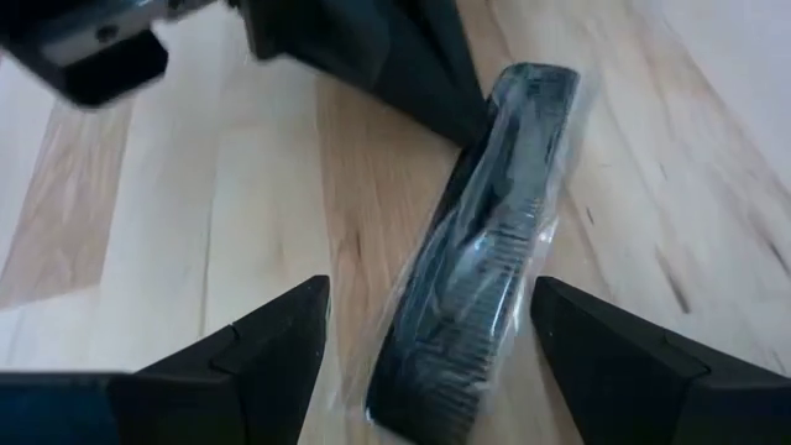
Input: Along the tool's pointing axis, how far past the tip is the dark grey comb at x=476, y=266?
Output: approx. 11 mm
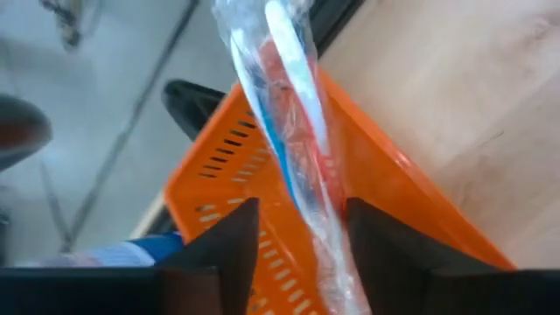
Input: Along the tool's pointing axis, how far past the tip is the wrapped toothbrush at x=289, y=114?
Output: approx. 12 mm
